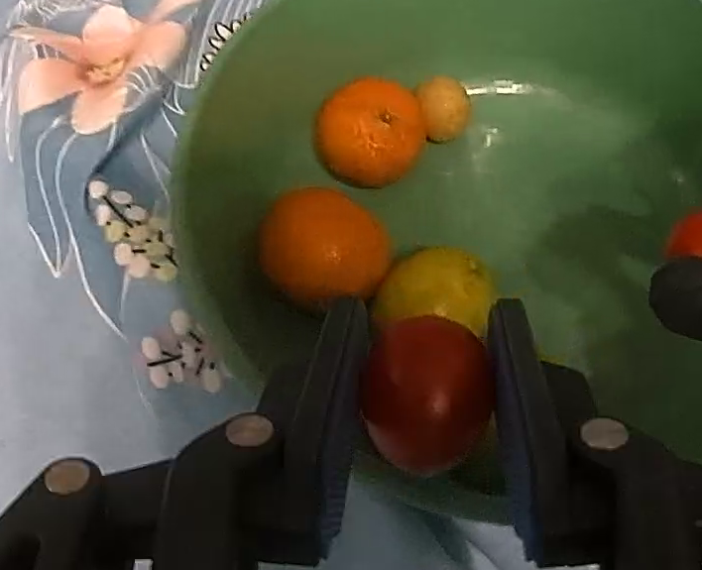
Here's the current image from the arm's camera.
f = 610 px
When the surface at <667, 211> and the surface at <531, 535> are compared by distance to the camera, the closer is the surface at <531, 535>.
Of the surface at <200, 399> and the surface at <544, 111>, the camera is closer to the surface at <200, 399>.
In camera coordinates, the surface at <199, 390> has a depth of 18 cm.
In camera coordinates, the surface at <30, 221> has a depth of 24 cm.
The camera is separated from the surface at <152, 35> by 24 cm.
